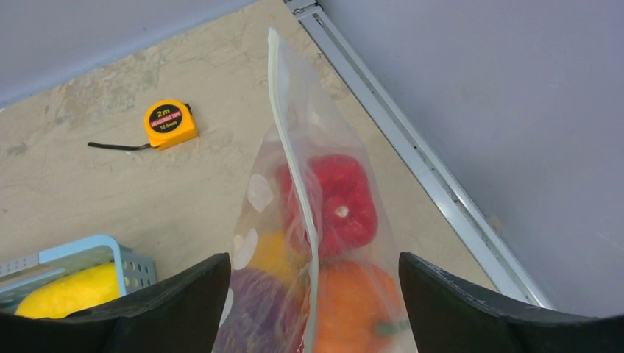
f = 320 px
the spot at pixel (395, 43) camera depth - 409 millimeters
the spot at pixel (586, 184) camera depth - 269 millimeters
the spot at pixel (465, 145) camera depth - 382 millimeters
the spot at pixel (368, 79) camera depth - 450 millimeters
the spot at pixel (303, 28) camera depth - 470 millimeters
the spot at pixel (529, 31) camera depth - 249 millimeters
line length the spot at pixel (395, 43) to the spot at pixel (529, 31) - 183 millimeters
